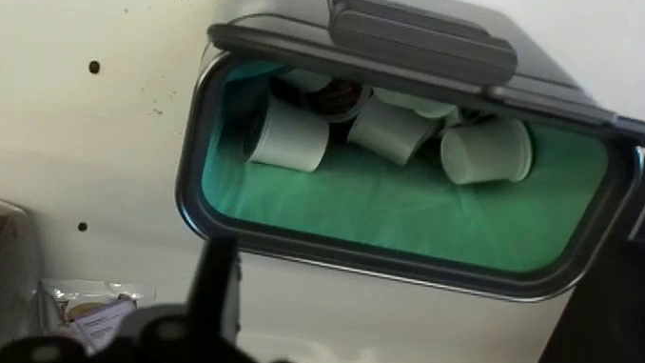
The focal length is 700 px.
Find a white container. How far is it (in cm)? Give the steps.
Pixel: (486, 151)
Edges: (439, 152), (531, 148)
Size in pixels = sqrt((531 - 439)^2 + (152 - 148)^2) = 92 px
True size ≈ 6.1 cm
Depth = focal length * true size / size in pixels = 700 * 6.1 / 92 = 46.4 cm
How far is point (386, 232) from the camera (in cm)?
42.8
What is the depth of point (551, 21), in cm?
55.1
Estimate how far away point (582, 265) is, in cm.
40.9
